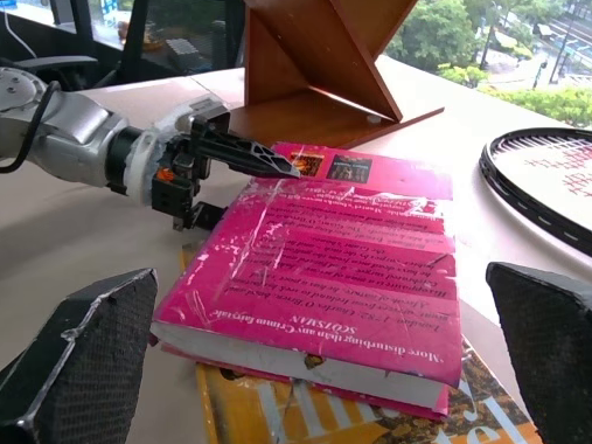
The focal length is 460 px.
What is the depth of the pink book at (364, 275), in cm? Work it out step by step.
Actual span: about 15.0 cm
Edge pixels: (209, 239), (457, 297)
Span in the image = sqrt((457 - 209)^2 + (297 - 239)^2) = 255 px
Depth = focal length * actual span / span in the image = 460 * 15.0 / 255 = 27.1 cm
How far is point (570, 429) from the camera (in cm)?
7.2
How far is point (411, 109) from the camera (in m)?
0.613
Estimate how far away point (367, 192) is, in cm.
34.1
